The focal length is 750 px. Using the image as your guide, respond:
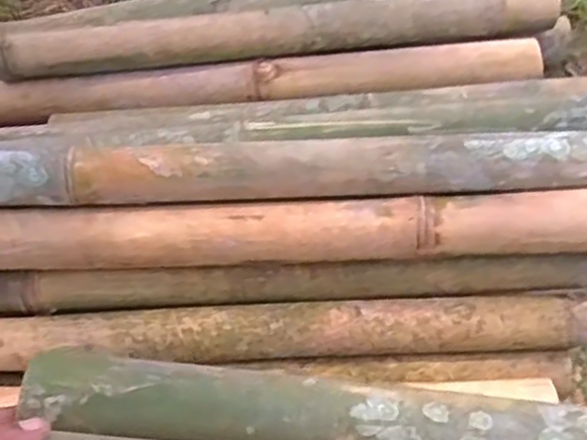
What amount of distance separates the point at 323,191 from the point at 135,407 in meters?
0.334

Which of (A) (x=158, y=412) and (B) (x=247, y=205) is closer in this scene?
(A) (x=158, y=412)

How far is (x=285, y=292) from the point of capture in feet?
2.527

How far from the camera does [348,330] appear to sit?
2.445 ft

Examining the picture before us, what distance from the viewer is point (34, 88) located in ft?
2.949

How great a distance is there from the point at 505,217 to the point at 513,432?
11.89 inches

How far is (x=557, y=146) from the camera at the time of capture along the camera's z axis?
2.327ft

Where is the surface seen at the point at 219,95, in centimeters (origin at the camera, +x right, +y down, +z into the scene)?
(-8.9, -15.1, 90.1)

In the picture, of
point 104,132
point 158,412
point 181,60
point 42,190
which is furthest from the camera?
point 181,60

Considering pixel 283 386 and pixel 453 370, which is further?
pixel 453 370

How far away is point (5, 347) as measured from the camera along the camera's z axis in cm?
77.6

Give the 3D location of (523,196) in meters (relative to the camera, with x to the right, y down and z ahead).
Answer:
(0.221, -0.023, 0.715)

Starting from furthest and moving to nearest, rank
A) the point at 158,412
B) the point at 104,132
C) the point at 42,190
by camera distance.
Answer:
the point at 104,132, the point at 42,190, the point at 158,412

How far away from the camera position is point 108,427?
436mm

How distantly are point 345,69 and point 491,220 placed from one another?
0.309 meters

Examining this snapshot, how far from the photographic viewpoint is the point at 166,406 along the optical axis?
44.2 centimetres

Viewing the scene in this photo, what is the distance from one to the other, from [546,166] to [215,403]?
1.392 feet

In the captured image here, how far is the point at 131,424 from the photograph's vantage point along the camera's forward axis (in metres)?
0.437

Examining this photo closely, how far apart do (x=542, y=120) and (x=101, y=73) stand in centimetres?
51.2

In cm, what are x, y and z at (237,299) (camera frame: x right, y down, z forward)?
(-5.8, 8.3, 77.8)

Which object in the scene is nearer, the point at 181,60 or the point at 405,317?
the point at 405,317

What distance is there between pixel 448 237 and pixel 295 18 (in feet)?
1.116

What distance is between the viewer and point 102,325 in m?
0.775
